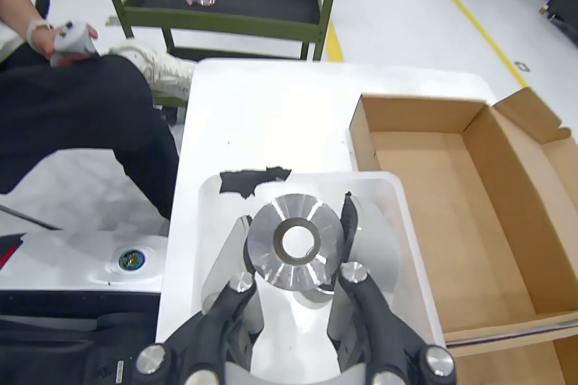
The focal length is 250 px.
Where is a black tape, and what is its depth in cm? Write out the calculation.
Location: (252, 180)
Edges: (220, 186), (284, 180)
Size in pixels = √((284 - 220)² + (186 - 180)²) = 64 px
Physical size ≈ 6.2 cm
Distance = focal length · physical size / size in pixels = 250 · 6.2 / 64 = 24.2 cm
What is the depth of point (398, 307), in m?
0.246
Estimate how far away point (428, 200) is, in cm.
35.8
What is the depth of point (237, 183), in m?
0.244
